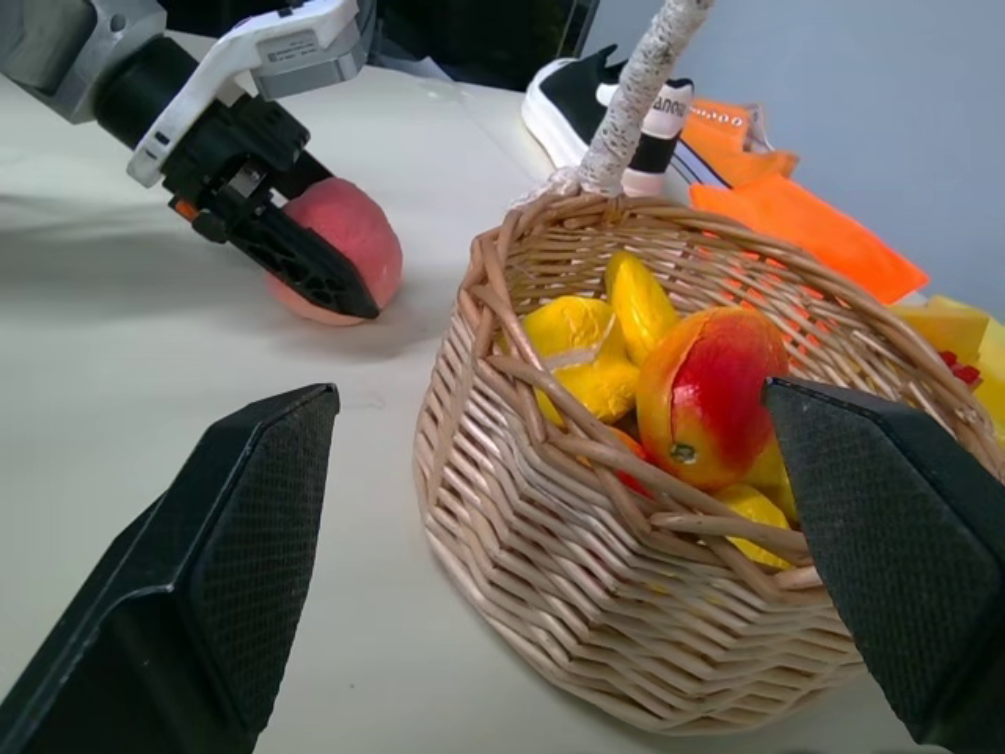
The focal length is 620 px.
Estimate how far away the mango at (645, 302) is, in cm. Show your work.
True size: about 2.5 cm
Edges: (616, 313), (666, 295)
Size in the image = sqrt((666 - 616)^2 + (313 - 295)^2) = 53 px
Distance from the camera = focal length * true size / size in the image = 620 * 2.5 / 53 = 29.2 cm
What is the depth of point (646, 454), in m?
0.226
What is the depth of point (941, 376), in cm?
23.3
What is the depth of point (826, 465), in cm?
8.5
